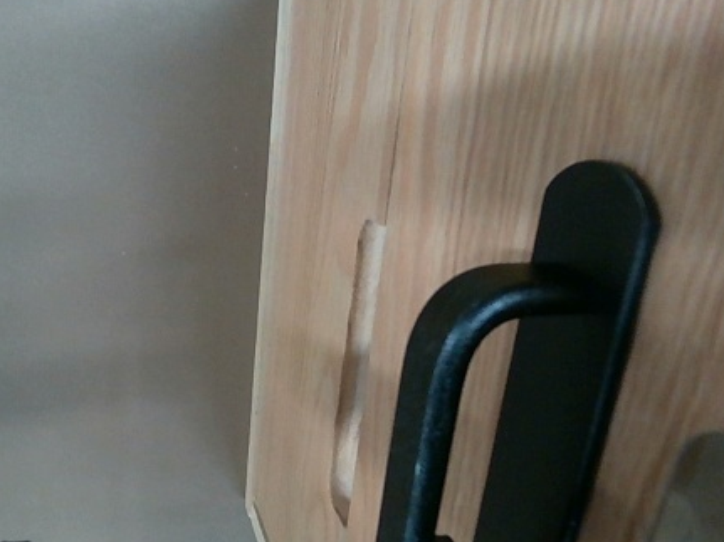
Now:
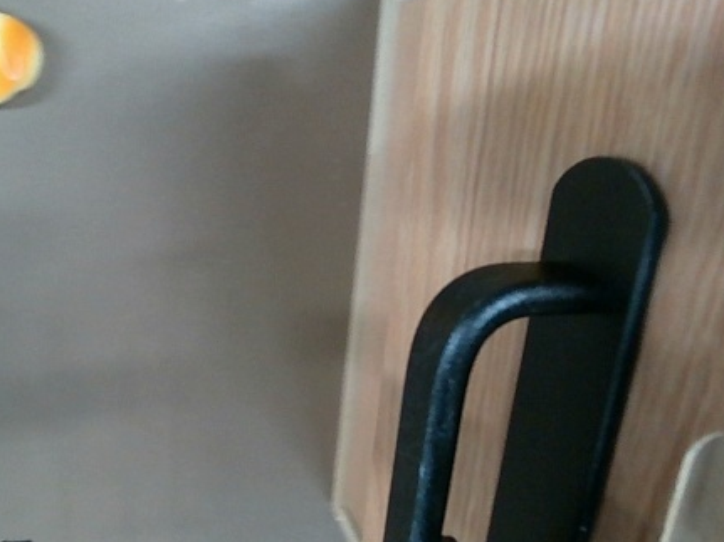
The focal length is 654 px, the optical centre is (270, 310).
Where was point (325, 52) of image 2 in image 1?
[221, 36]
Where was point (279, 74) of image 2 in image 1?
[173, 59]
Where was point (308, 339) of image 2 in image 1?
[214, 333]
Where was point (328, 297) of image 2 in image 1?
[233, 290]
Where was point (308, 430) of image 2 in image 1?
[217, 426]
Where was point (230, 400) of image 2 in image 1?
[135, 395]
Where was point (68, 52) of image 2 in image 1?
out of view
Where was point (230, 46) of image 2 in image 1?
[120, 28]
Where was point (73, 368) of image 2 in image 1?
out of view
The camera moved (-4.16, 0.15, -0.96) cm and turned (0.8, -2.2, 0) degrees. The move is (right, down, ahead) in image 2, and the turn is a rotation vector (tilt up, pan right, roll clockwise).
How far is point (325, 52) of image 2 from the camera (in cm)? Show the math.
Match in image 1: (221, 36)
Lens distortion: small
Corrected for the turn = (221, 36) rotated by (-0.8, 2.2, 0) degrees = (246, 47)
Parallax in x = 246 − 325 = -79 px
Pixels from centre = 246 − 270 = -24 px
Depth = (focal length × move right − pixels from centre × move ahead) / parallax = (654 × (-4.16) − (-24) × (-0.96)) / (-79) = (-2720.64 − 23.04) / (-79) = -2743.68 / (-79) = 34.7 cm
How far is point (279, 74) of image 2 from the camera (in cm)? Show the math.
Match in image 1: (173, 59)
Lens distortion: small
Corrected for the turn = (173, 59) rotated by (-0.8, 2.2, 0) degrees = (199, 71)
Parallax in x = 199 − 279 = -80 px
Pixels from centre = 199 − 270 = -71 px
Depth = (focal length × move right − pixels from centre × move ahead) / parallax = (654 × (-4.16) − (-71) × (-0.96)) / (-80) = (-2720.64 − 68.16) / (-80) = -2788.8 / (-80) = 34.9 cm
